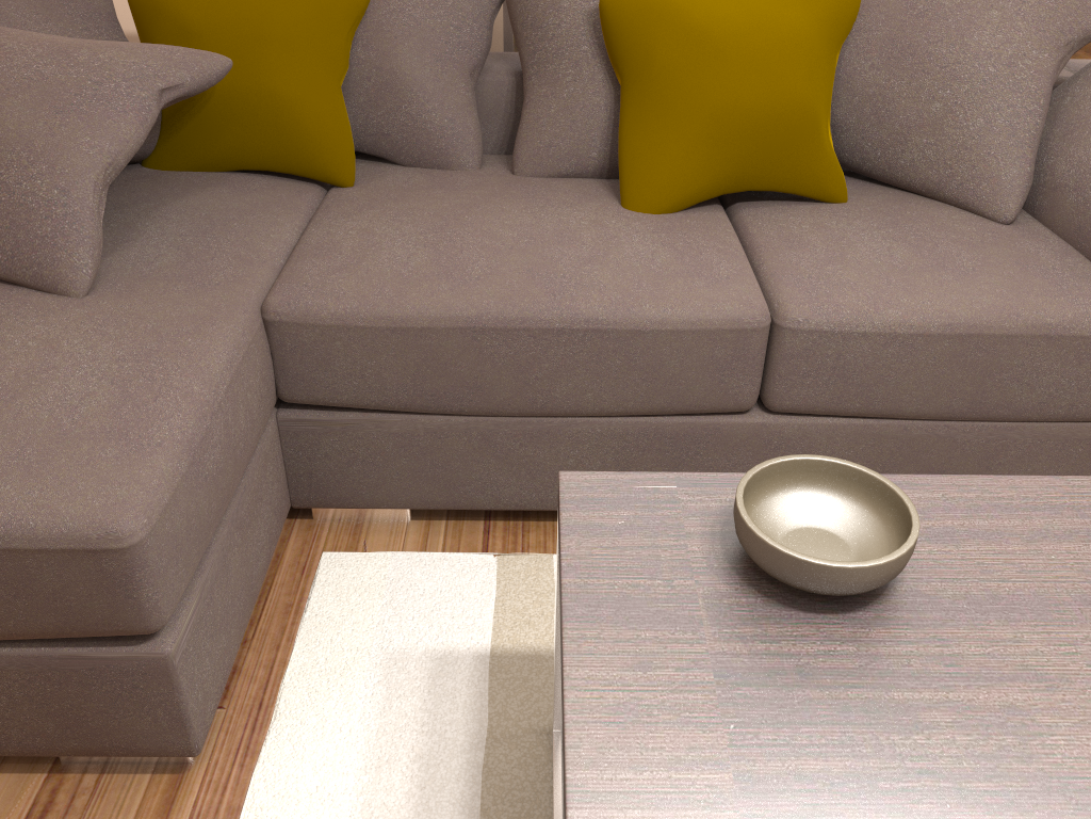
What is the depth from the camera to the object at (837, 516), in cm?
117.9
